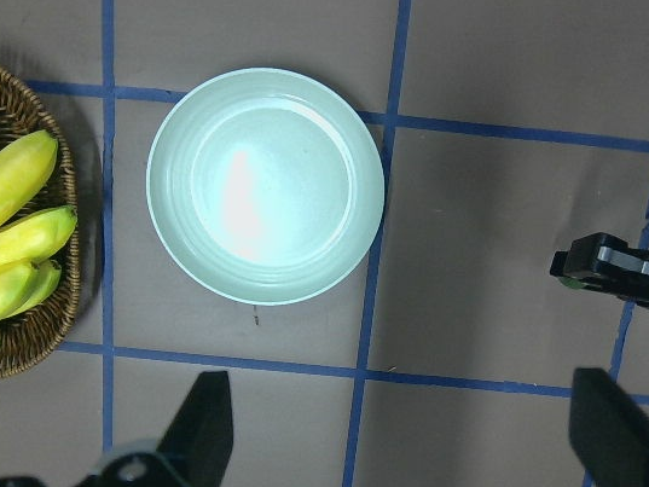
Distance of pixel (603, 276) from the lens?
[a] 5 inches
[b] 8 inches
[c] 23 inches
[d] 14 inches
d

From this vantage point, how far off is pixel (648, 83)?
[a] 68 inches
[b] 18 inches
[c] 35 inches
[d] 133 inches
b

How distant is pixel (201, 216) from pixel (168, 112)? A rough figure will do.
4 inches

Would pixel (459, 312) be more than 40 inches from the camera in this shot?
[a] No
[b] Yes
a

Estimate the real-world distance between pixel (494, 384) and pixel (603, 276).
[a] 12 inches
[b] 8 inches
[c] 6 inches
b

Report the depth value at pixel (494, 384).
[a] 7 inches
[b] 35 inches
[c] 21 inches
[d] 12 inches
c

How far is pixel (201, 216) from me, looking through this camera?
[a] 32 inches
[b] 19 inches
b

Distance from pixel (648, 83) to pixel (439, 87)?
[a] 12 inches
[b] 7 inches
b

